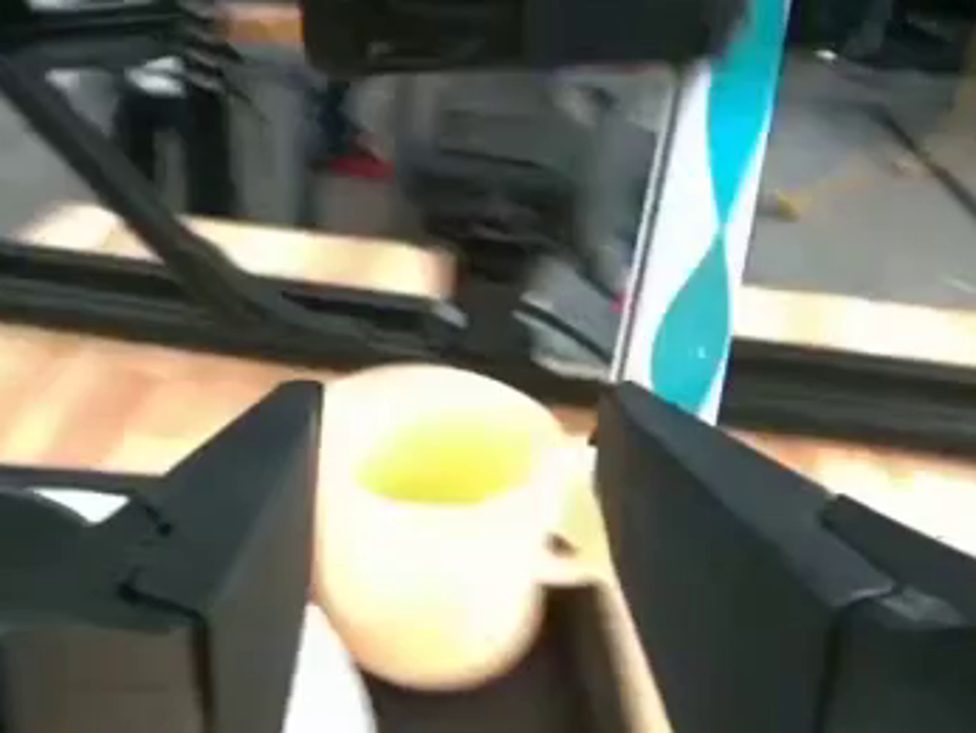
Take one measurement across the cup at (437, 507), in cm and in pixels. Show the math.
Actual size ≈ 11.4 cm
Endpoints: (422, 690), (450, 367)
Apparent size = √((450 - 422)² + (690 - 367)²) = 324 px
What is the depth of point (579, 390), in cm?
49.5
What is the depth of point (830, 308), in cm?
60.9
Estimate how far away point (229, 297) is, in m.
0.527
